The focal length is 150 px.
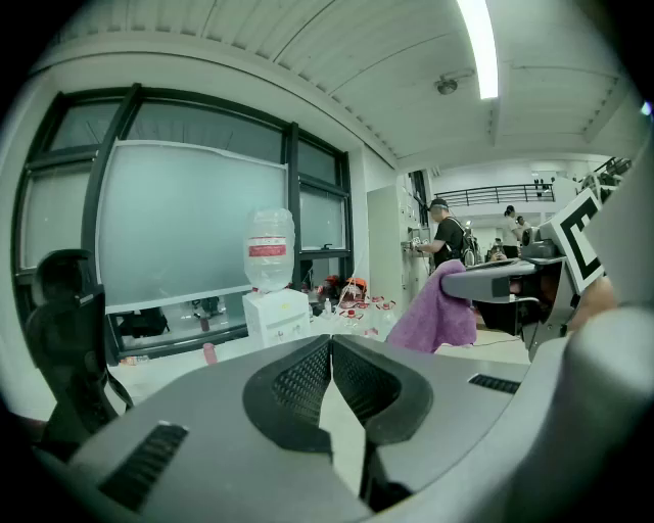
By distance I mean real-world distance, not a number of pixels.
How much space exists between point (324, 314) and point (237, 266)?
0.999m

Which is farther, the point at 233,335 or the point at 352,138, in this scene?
the point at 352,138

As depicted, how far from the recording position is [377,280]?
6.091 ft

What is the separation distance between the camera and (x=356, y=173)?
1977 millimetres

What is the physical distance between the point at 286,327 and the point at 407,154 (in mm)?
3429

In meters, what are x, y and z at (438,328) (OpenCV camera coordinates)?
(0.132, 0.082, 0.154)

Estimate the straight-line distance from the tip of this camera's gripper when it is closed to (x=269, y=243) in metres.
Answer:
0.699

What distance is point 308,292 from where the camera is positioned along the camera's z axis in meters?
2.105

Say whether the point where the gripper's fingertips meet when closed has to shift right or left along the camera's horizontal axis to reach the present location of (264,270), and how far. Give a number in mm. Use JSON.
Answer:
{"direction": "left", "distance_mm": 325}

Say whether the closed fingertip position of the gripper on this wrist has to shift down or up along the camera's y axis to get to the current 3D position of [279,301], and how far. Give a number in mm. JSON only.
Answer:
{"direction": "down", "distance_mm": 151}

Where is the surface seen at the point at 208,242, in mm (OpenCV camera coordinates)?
(-915, -137, 1005)

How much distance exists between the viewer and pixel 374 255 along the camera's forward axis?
1870 millimetres

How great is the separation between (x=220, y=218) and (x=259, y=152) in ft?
2.559

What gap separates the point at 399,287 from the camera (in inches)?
65.57

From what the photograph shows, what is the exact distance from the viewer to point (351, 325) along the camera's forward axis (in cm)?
139.1

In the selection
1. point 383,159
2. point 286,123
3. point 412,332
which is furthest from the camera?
point 383,159

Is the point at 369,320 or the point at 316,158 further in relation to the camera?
the point at 316,158

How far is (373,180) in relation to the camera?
81.18 inches

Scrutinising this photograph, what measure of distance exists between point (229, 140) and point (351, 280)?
2019 millimetres

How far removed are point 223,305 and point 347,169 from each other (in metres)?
2.280

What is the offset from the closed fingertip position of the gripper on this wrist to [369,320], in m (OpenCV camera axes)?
(0.416, 0.572, 1.415)

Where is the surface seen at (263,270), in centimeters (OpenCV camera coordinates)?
(-32.1, 4.8, 72.2)

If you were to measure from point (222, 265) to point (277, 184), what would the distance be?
914 millimetres

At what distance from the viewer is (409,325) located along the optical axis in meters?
0.171

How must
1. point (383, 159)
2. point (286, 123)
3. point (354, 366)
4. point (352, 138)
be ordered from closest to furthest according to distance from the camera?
point (354, 366)
point (286, 123)
point (352, 138)
point (383, 159)

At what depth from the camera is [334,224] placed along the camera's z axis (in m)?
1.978

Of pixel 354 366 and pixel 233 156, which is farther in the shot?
pixel 233 156
